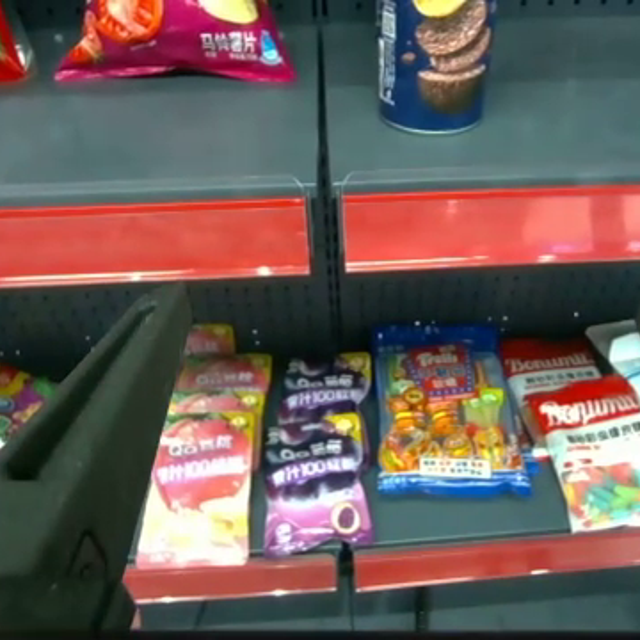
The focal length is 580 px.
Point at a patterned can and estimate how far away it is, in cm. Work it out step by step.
Location: (436, 32)
Opposite edges: (379, 66), (488, 66)
Size in the image = 488 - 379 = 109 px
Real size ≈ 6.4 cm
Depth = focal length · real size / size in the image = 580 · 6.4 / 109 = 34.1 cm
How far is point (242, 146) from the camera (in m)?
0.338
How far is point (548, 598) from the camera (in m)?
0.795
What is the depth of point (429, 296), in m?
0.757
